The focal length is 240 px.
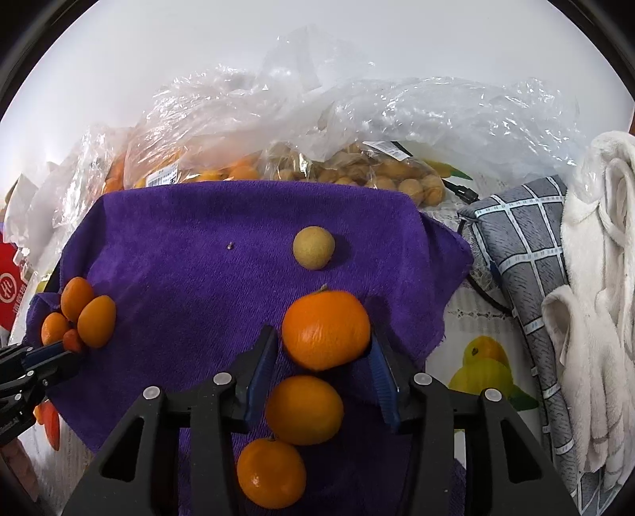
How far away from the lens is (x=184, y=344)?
132 mm

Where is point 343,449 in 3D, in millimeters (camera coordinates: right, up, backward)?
(11, -87, -96)

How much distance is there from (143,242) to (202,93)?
0.15 m

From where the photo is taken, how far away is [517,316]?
0.12 metres

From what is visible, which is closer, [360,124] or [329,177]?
[360,124]

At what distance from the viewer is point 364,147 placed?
178 mm

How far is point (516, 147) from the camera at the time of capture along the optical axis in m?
0.12

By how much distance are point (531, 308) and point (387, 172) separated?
14.7cm

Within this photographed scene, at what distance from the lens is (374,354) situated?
3.82 inches

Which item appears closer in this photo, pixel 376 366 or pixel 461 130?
pixel 376 366

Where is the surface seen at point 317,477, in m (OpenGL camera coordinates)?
(-0.002, -0.101, -0.088)

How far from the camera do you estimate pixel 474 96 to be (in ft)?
0.32

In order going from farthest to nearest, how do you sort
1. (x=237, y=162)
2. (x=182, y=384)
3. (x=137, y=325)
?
(x=237, y=162)
(x=137, y=325)
(x=182, y=384)

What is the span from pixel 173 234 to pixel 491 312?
0.858 ft

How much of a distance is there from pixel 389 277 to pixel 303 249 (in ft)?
0.18

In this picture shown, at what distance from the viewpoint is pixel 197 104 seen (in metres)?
0.18

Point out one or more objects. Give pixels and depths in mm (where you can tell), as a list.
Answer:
- longan (313, 247): 146 mm
- grey checked cloth (523, 254): 122 mm
- white towel (595, 302)

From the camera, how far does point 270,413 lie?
0.09m
